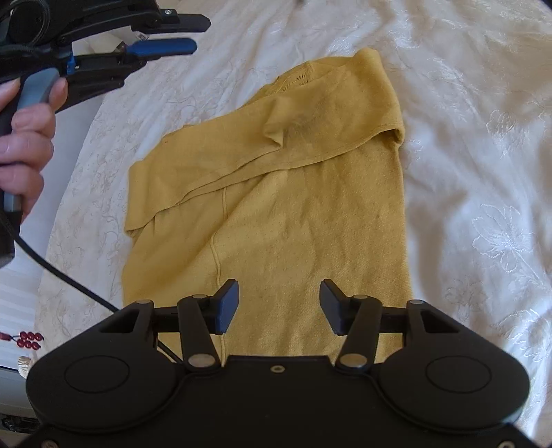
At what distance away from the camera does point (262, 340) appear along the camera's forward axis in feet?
0.665

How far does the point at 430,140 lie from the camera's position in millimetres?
194

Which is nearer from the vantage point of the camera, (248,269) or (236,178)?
(248,269)

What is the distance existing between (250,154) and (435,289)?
22.6 cm

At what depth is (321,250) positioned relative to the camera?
208mm

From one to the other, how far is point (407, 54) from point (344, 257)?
25.7 centimetres

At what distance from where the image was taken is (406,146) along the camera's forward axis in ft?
0.670

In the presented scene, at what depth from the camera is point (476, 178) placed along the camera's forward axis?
6.45 inches

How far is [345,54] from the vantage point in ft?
0.892

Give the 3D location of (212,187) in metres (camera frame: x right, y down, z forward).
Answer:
(-0.079, -0.047, 0.291)

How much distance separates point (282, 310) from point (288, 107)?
0.718 ft

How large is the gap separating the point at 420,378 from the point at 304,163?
22.0 cm

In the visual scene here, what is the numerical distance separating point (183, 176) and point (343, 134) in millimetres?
213

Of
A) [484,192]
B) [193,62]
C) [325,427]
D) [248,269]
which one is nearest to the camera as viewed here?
[325,427]

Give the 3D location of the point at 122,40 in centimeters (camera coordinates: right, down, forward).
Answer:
(-103.3, -122.7, 109.9)

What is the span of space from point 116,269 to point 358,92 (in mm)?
421

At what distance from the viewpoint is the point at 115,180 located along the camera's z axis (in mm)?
453

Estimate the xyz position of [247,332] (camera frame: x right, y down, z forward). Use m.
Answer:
(-0.029, 0.092, 0.212)

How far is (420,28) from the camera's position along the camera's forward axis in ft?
0.768

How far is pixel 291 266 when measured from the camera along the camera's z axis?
0.708ft

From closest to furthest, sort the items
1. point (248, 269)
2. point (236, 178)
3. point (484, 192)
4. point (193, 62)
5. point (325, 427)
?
point (325, 427) → point (484, 192) → point (248, 269) → point (236, 178) → point (193, 62)

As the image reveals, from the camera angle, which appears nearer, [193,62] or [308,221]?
[308,221]

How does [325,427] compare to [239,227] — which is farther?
[239,227]
